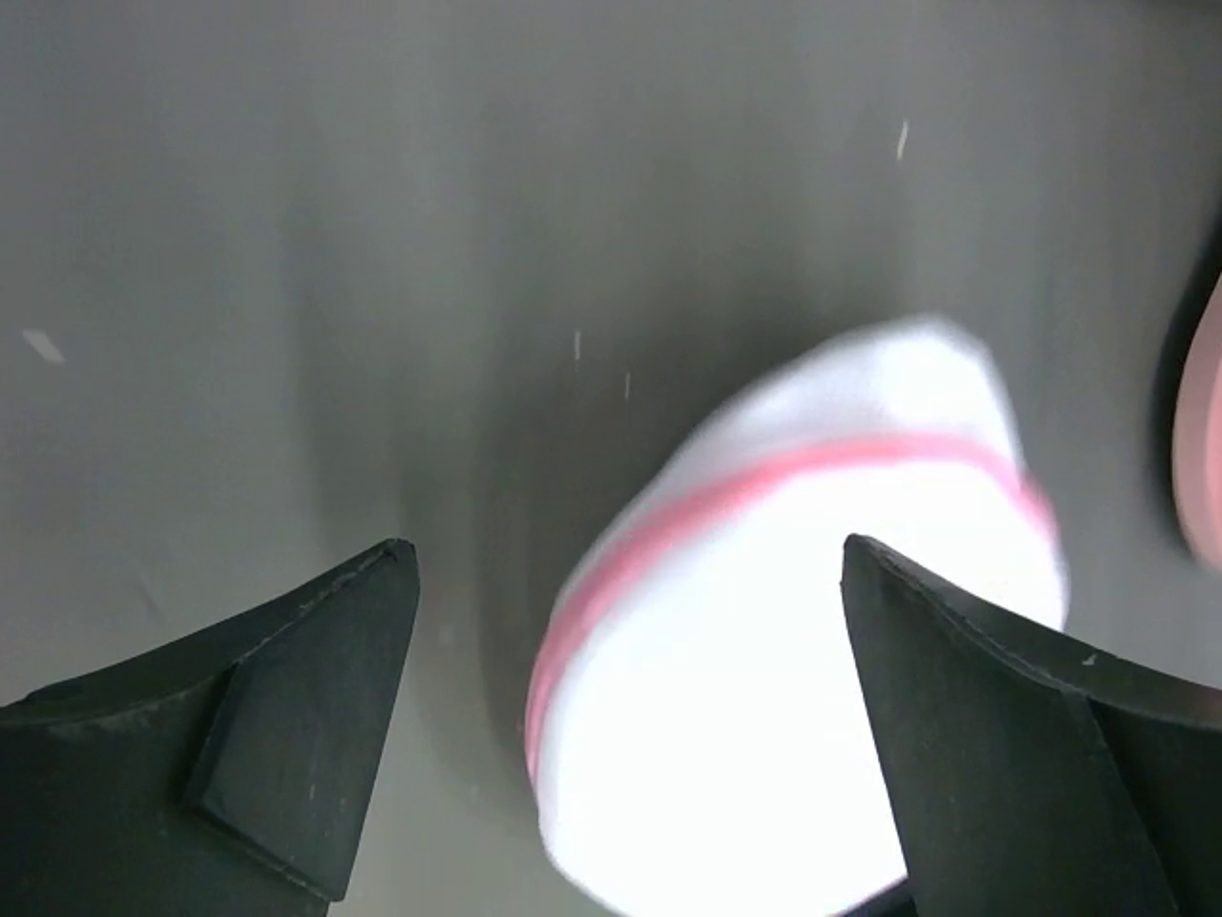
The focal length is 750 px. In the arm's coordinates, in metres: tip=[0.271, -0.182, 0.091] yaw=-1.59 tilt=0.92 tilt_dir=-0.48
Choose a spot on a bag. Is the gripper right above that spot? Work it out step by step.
Bag: pixel (802, 631)
Spot straight below the gripper: (493, 507)
Gap right in the picture: about 0.055 m
Gap up in the picture: about -0.026 m
Picture right, in the arm's axes = (cos(yaw), sin(yaw)) = (cos(-1.59), sin(-1.59)) = (-0.019, -1.000)
Picture up, in the arm's axes = (-sin(yaw), cos(yaw)) = (1.000, -0.019)
Move = gap right * picture right + gap up * picture up = 0.055 * (-0.019, -1.000) + (-0.026) * (1.000, -0.019) = (-0.027, -0.055) m
Target = tip + move = (0.271, -0.182) + (-0.027, -0.055) = (0.244, -0.237) m
Length of the move = sqrt((-0.027)^2 + (-0.055)^2) = 0.061 m
Lined up (within 0.02 m)? 0.061 >= 0.02, so no
